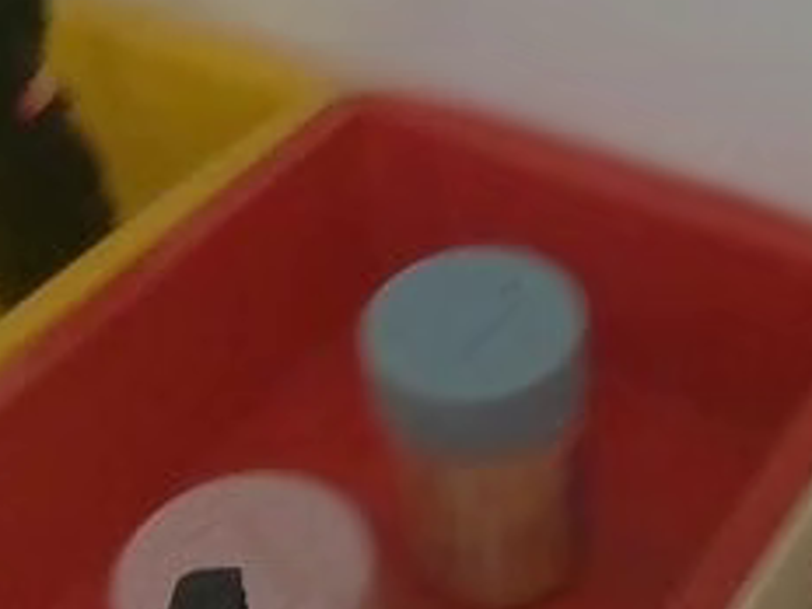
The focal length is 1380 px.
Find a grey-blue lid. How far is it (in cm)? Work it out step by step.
Position in the image: (477, 334)
Edges: (362, 351), (582, 351)
Apparent span = 582 - 362 = 220 px
True span ~ 5.2 cm
Depth = focal length * true span / apparent span = 1380 * 5.2 / 220 = 32.6 cm
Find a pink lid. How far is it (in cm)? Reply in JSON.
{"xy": [274, 526], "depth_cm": 28.5}
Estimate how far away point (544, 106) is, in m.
0.393
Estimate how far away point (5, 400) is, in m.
0.353
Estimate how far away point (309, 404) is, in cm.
43.3
